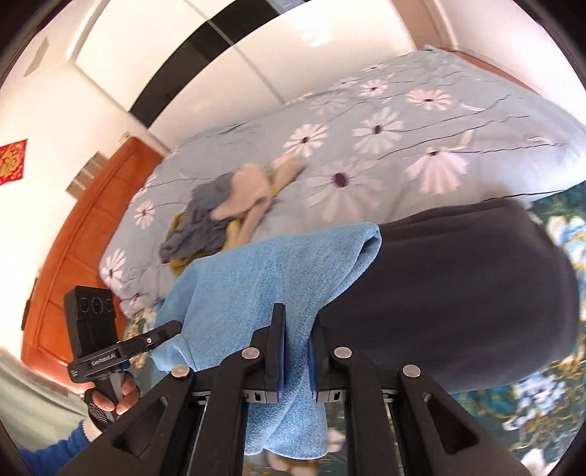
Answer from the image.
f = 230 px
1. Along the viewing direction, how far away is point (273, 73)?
approximately 111.2 centimeters
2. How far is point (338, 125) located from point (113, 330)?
approximately 77.0 centimeters
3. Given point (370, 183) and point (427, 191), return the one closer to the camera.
point (427, 191)
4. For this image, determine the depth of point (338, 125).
approximately 63.6 centimeters
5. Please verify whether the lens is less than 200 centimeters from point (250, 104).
yes
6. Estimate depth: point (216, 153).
approximately 116.6 centimeters
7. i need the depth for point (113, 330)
approximately 20.9 centimeters
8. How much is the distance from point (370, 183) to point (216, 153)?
approximately 106.2 centimeters
